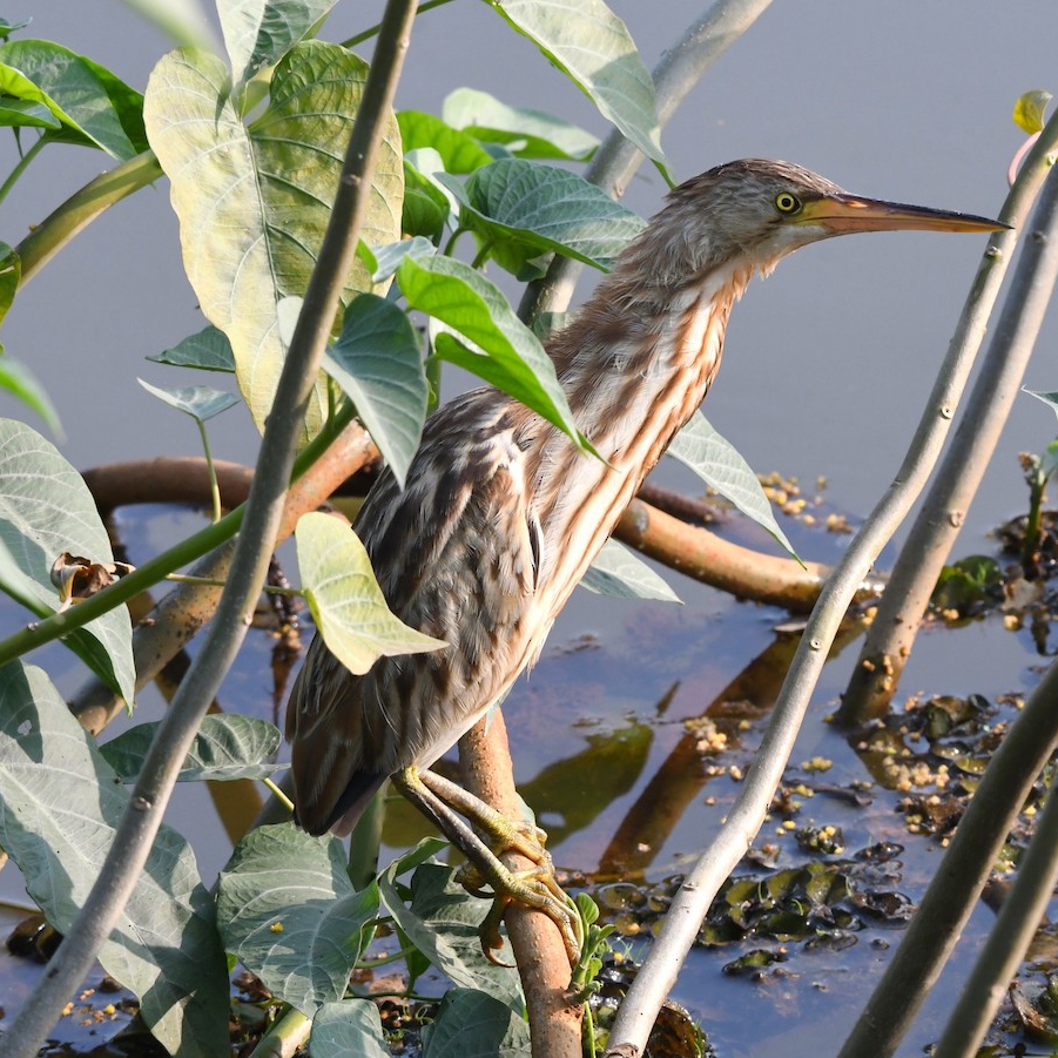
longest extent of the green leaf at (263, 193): 3.6 in
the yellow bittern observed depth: 27.6 in
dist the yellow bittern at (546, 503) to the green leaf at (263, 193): 7.4 in
